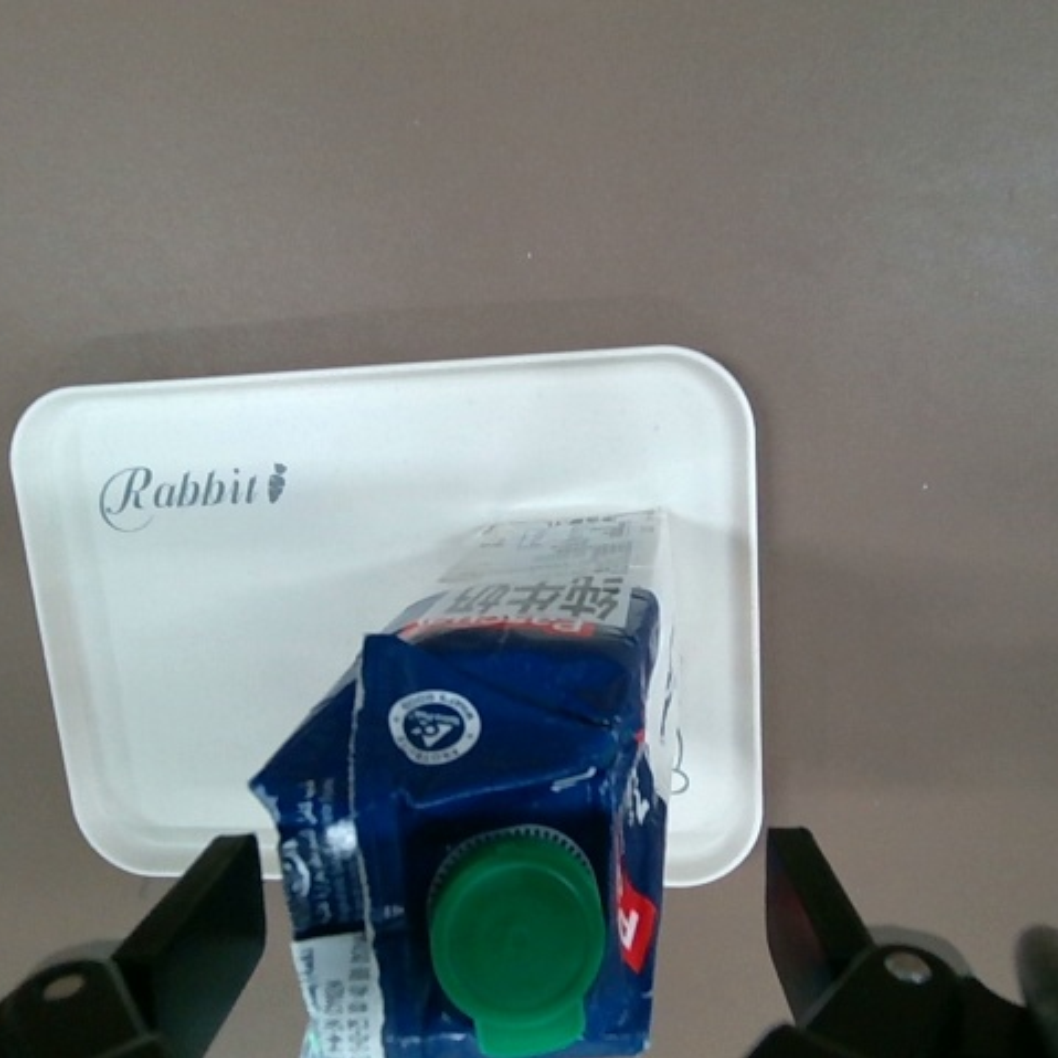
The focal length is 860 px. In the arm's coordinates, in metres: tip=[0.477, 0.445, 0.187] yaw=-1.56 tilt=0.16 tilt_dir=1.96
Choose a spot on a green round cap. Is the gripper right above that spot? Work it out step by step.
Green round cap: pixel (517, 950)
Going straight down, the gripper lands at: (514, 844)
Gap right in the image ~ 0.005 m
Gap up in the image ~ -0.009 m
Image right, in the arm's axes = (cos(yaw), sin(yaw)) = (cos(-1.56), sin(-1.56)) = (0.011, -1.000)
Image up, in the arm's axes = (-sin(yaw), cos(yaw)) = (1.000, 0.011)
Move = gap right * image right + gap up * image up = 0.005 * (0.011, -1.000) + (-0.009) * (1.000, 0.011) = (-0.009, -0.005) m
New position = tip + move = (0.477, 0.445) + (-0.009, -0.005) = (0.468, 0.440) m
Distance to move = sqrt((-0.009)**2 + (-0.005)**2) = 0.010 m
Lined up (within 0.02 m)? 0.010 < 0.02, so yes
